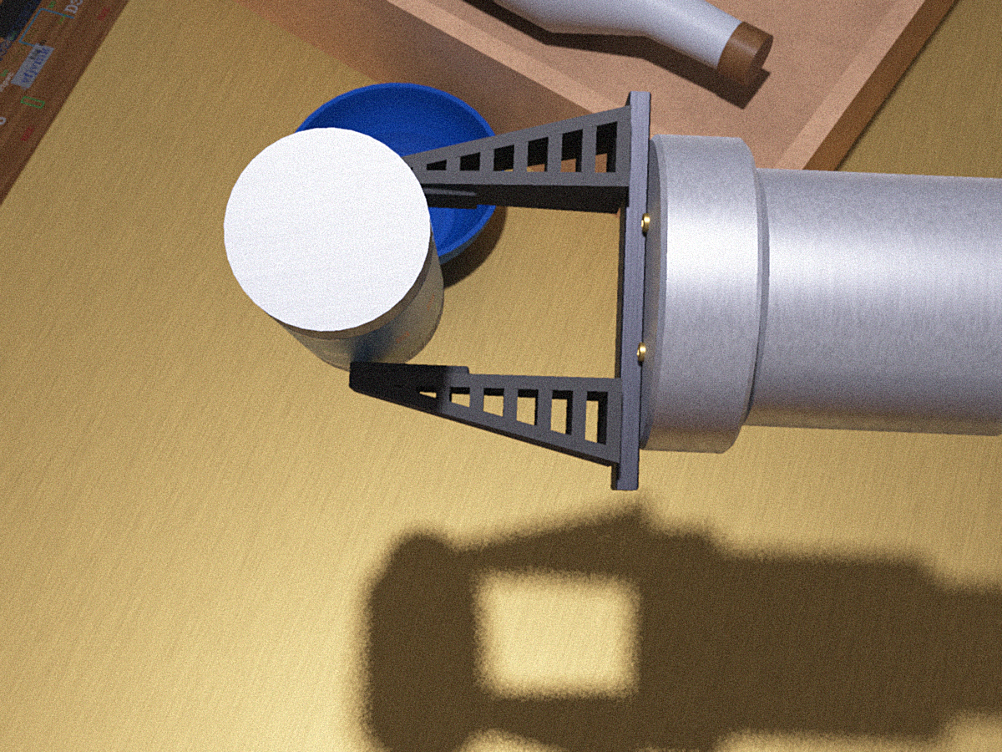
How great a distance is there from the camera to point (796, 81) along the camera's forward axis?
78.6cm

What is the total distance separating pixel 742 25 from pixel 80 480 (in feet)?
1.364

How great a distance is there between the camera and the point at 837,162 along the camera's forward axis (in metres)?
0.757

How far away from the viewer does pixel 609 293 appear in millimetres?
725

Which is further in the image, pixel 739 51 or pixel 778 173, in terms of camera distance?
pixel 739 51

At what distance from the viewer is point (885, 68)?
0.728m

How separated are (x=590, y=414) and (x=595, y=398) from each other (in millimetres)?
320

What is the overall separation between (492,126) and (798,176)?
0.416m

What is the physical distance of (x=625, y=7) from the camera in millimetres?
748

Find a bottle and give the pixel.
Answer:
(337, 246)

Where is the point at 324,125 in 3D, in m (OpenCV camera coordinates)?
(-0.094, -0.133, 0.732)

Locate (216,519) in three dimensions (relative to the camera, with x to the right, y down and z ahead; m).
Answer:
(-0.137, 0.069, 0.666)

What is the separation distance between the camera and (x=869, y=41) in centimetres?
70.7

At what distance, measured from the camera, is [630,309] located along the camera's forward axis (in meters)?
0.360

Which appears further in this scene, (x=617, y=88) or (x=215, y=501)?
(x=617, y=88)

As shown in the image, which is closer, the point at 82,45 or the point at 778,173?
the point at 778,173

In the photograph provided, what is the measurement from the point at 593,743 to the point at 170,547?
0.720 feet

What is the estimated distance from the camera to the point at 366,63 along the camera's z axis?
781 millimetres
